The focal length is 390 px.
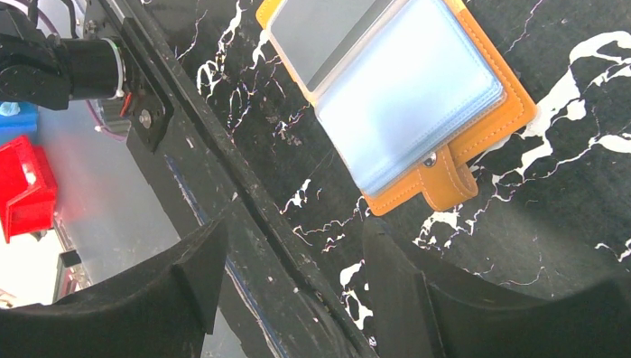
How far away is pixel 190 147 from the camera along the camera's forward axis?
37.1 cm

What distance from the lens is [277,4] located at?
24.6cm

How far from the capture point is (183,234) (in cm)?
41.1

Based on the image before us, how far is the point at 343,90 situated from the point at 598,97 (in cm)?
11.7

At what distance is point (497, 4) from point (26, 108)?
801 mm

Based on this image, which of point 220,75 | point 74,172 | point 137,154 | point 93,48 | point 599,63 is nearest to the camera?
point 599,63

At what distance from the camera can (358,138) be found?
0.220 meters

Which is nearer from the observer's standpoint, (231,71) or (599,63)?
(599,63)

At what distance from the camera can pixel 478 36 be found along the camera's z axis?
17.5 centimetres

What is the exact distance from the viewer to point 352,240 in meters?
0.259

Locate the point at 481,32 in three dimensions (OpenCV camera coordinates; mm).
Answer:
(73, -65, 175)

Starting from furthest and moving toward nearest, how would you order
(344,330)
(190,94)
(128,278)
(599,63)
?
(190,94) > (344,330) > (599,63) > (128,278)

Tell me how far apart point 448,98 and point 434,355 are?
13.0cm

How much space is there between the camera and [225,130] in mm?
325

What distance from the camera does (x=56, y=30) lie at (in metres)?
0.539

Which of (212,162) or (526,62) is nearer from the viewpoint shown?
(526,62)

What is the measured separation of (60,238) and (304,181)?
733 mm

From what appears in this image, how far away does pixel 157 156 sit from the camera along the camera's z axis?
0.415 meters

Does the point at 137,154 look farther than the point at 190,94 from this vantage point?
Yes

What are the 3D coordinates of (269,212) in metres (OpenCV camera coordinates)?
(-0.037, 0.027, 0.312)

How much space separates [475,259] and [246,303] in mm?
224

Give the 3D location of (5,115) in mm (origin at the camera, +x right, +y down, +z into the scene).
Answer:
(-554, -114, 669)

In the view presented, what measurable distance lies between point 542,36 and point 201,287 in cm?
16.5
